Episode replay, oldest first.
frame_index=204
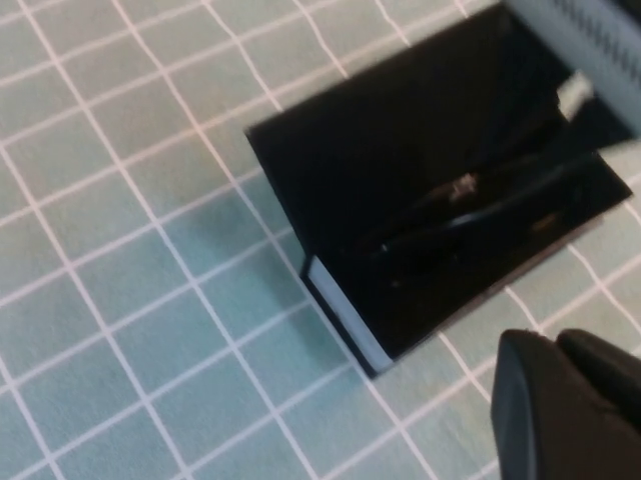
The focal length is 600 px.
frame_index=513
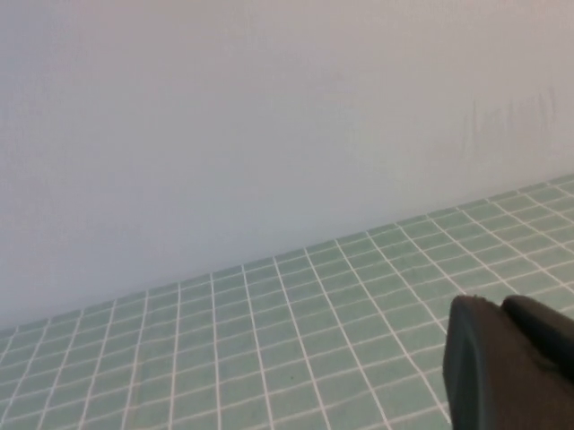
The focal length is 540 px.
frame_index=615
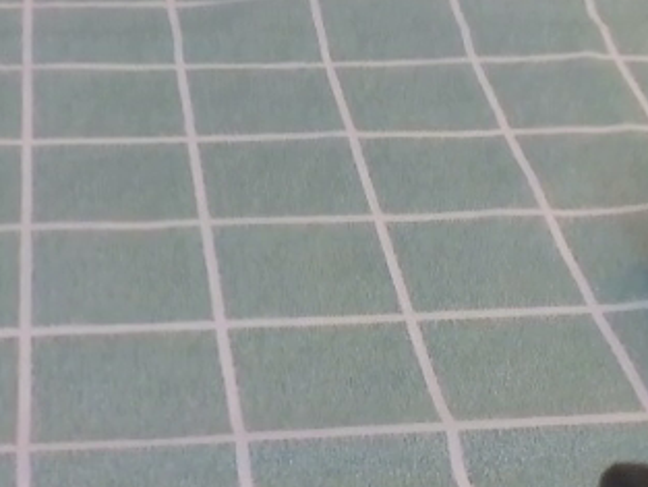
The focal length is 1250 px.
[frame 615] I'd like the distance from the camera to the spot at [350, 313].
Estimated at 315 mm.
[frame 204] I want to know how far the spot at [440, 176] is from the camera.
288 mm, roughly.
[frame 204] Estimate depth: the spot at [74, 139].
The depth is 339 mm.
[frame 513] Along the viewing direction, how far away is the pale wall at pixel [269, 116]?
About 735 mm from the camera.
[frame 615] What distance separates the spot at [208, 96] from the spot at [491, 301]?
approx 117 mm
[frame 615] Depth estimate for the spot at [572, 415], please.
Looks like 296 mm.
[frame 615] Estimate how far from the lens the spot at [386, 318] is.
It's 316 mm away.
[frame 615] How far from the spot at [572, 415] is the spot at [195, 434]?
Around 88 mm.
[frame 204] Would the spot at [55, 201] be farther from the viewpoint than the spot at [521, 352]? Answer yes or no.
Yes.
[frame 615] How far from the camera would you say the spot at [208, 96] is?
About 386 mm from the camera.
